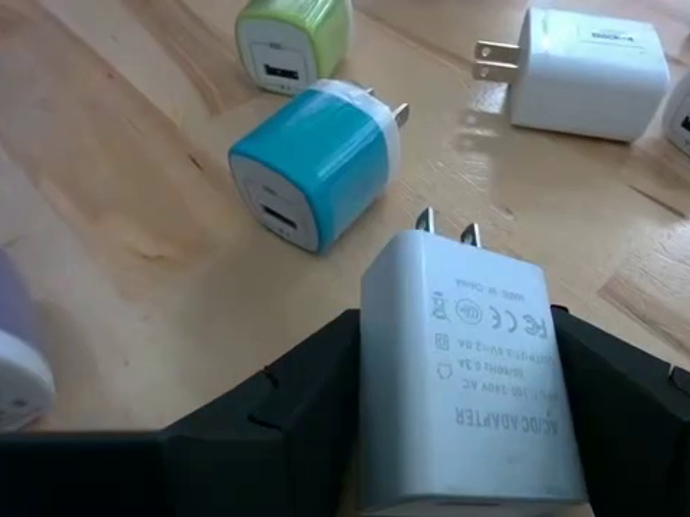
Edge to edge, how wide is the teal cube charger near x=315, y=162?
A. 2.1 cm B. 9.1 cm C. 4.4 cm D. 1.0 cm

C

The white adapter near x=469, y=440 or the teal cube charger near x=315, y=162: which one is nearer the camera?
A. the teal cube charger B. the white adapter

B

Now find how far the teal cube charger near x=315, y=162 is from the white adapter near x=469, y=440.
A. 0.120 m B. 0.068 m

B

